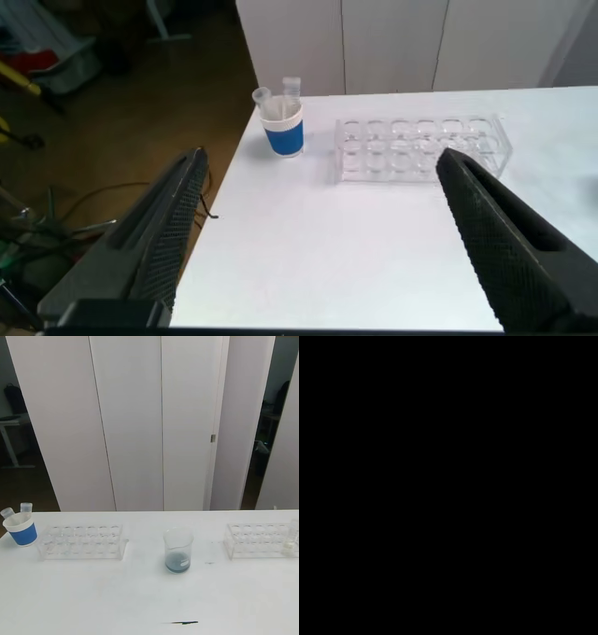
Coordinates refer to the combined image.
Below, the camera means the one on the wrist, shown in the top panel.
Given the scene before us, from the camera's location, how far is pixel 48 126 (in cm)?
231.0

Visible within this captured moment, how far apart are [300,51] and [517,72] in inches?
31.86

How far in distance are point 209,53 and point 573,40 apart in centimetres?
242.3

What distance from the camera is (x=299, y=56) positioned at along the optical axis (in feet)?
4.28

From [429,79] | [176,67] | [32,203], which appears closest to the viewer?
[429,79]

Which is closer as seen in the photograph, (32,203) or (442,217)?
(442,217)

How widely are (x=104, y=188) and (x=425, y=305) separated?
185.6 cm

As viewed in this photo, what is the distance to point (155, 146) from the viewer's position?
74.98 inches

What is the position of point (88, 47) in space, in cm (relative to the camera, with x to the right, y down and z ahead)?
(-188.7, -110.3, 275.1)

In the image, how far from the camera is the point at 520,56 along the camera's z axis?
1017 mm

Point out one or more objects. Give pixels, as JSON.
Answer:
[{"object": "clear rack", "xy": [421, 149]}, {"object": "blue band", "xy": [281, 130]}]

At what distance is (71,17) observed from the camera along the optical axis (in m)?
2.65

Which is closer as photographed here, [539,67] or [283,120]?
[283,120]

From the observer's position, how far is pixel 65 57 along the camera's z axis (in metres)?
2.64

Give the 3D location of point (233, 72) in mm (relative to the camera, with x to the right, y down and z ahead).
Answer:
(-466, -725, 2334)

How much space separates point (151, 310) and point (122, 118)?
2485mm

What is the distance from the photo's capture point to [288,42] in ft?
4.12

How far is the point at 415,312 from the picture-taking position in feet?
1.13
